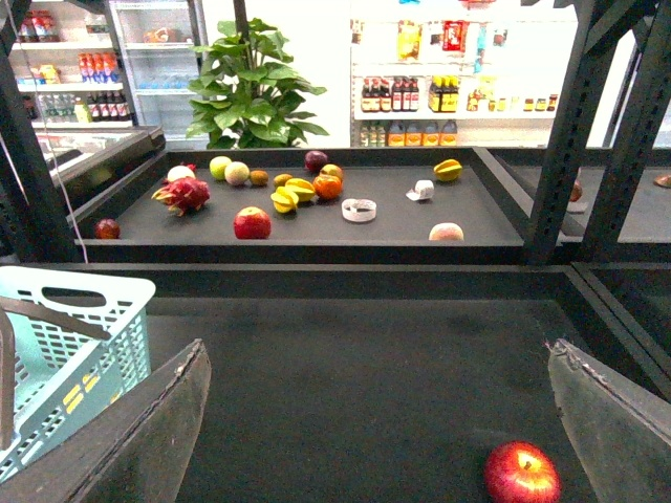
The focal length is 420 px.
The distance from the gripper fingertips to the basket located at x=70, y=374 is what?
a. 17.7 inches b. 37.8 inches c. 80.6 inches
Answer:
a.
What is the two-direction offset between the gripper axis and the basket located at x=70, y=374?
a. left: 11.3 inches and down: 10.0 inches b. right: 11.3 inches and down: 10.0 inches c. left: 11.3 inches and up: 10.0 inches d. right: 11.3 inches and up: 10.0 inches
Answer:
a.
